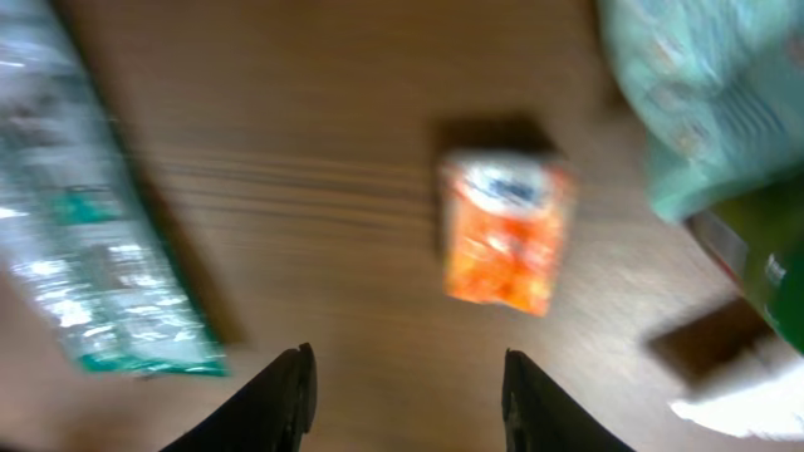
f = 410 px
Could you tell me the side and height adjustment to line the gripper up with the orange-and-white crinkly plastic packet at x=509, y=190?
Move 4.8 cm right and 1.1 cm up to align with the orange-and-white crinkly plastic packet at x=509, y=190.
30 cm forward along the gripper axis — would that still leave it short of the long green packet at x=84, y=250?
no
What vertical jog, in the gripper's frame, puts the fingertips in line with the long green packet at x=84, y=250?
The gripper's vertical error to the long green packet at x=84, y=250, expressed in its own frame, is 4.2 cm down.
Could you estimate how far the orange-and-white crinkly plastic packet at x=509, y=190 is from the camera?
About 17.9 cm from the camera.
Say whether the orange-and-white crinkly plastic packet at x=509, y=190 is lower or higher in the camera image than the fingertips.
In the camera image, the orange-and-white crinkly plastic packet at x=509, y=190 appears higher than the fingertips.
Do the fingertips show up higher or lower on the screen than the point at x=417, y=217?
In the picture, the fingertips appear lower than the point at x=417, y=217.
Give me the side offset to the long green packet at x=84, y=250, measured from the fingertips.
18.7 cm left.
